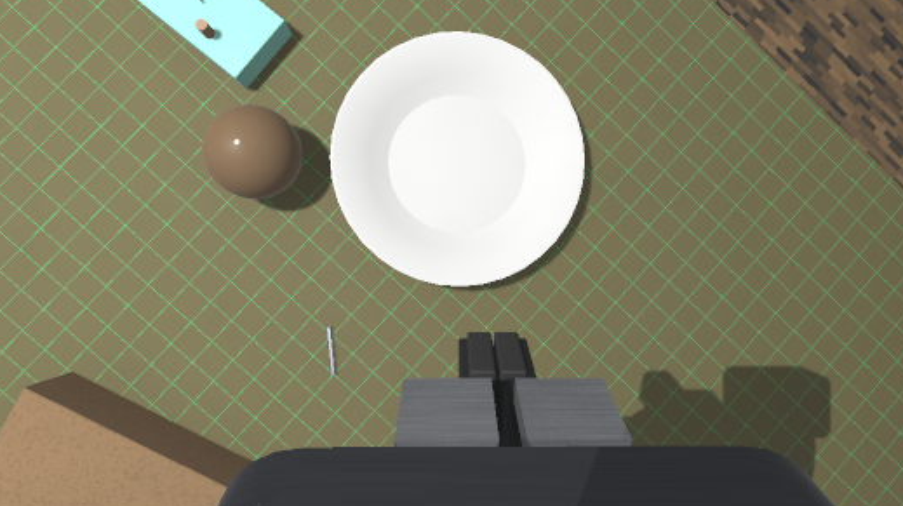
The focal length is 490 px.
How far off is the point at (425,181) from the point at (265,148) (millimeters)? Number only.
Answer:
123
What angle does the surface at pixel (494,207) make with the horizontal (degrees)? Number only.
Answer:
1
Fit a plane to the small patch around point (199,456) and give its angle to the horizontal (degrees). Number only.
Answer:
90
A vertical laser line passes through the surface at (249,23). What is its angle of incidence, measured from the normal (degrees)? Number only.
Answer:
0
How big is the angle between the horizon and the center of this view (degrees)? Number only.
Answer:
86
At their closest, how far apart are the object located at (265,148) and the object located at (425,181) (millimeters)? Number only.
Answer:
20
